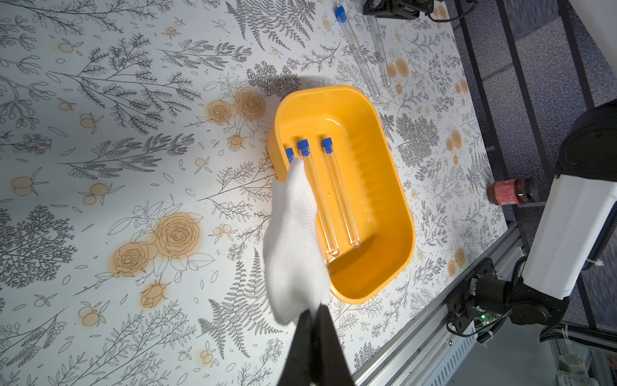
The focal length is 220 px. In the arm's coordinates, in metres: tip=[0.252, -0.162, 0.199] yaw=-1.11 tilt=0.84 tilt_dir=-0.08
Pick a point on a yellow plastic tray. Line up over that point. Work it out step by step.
Yellow plastic tray: at (377, 207)
Spot straight below the gripper: (233, 271)
Error right in the picture: about 0.212 m
Error up in the picture: about 0.081 m
Picture right, in the arm's axes = (cos(yaw), sin(yaw)) = (cos(-1.11), sin(-1.11)) = (0.445, -0.896)
Picture up, in the arm's axes = (-sin(yaw), cos(yaw)) = (0.896, 0.445)
Move = error right * picture right + error up * picture up = 0.212 * (0.445, -0.896) + 0.081 * (0.896, 0.445) = (0.167, -0.154) m
Goal = tip + move = (0.252, -0.162) + (0.167, -0.154) = (0.419, -0.316) m
Length of the move = sqrt(0.167^2 + (-0.154)^2) = 0.227 m
Lined up before moving (within 0.02 m)? 0.227 >= 0.02, so no
